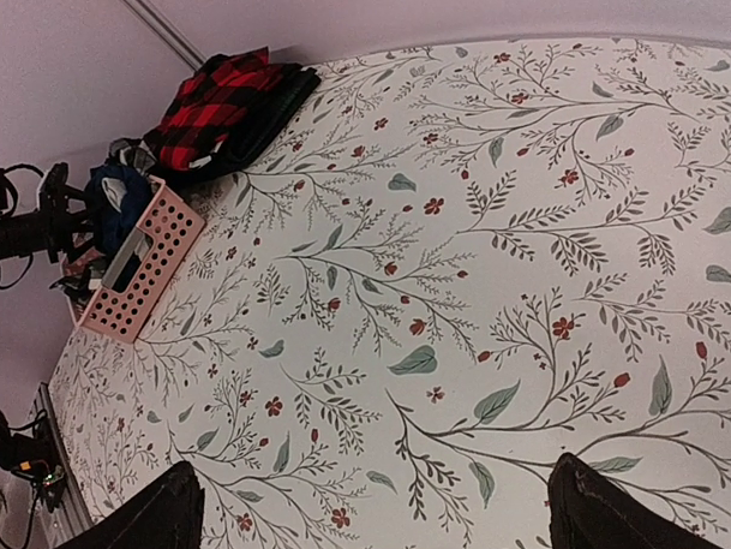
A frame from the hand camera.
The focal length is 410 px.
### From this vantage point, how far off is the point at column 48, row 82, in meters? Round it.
~0.53 meters.

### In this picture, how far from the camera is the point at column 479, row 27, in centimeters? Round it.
~40 centimeters.

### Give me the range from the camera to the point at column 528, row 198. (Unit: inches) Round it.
~11 inches.

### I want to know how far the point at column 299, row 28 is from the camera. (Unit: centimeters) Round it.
~54 centimeters.

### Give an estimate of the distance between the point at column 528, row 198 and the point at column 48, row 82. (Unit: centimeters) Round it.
~80 centimeters.

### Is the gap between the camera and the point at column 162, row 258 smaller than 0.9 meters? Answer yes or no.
Yes.

